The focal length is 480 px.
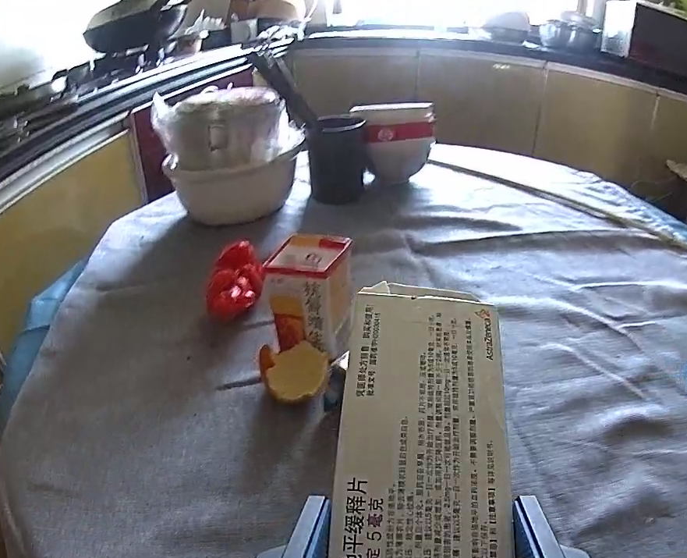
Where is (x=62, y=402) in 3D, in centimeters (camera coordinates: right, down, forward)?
(-23.6, 8.6, 34.0)

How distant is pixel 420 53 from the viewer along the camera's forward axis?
1.50 meters

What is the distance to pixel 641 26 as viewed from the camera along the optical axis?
1.36 m

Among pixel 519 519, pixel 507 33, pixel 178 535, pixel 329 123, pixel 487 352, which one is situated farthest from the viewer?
pixel 507 33

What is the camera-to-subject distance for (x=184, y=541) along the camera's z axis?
23.7 cm

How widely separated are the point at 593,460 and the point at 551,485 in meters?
0.04

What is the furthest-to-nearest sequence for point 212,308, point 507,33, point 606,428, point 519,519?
point 507,33, point 212,308, point 606,428, point 519,519

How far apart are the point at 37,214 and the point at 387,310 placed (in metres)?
0.62

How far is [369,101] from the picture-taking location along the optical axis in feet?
5.27

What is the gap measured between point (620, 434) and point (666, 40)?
1.80m

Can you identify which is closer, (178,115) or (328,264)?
(328,264)

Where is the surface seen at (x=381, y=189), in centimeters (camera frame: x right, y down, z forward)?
(5.0, -12.6, 66.0)

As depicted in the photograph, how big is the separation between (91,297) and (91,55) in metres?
1.24

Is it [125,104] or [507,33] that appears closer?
[125,104]

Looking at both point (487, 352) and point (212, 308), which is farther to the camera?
point (212, 308)

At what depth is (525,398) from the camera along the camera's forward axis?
317mm

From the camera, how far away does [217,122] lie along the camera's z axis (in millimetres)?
533

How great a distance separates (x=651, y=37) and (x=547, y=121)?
0.59m

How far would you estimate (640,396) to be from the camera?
1.016 ft

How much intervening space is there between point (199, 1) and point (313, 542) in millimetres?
2261

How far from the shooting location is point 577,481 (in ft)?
0.82

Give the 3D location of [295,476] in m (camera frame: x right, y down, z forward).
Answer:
(-0.031, 0.118, 0.274)

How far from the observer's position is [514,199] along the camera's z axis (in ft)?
2.07
